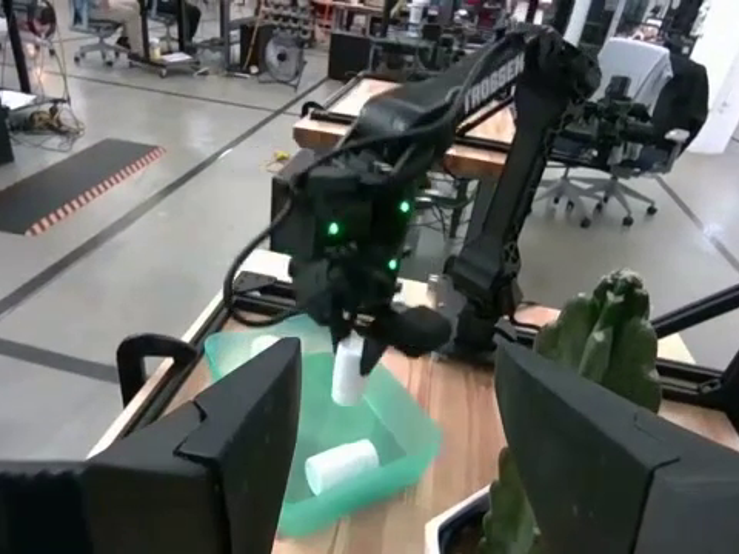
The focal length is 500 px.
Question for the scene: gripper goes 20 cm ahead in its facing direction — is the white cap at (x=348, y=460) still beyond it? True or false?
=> True.
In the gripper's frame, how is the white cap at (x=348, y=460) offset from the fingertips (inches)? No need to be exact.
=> 1 in left / 12 in down / 13 in forward.
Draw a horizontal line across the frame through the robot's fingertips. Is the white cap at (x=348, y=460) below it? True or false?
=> True.
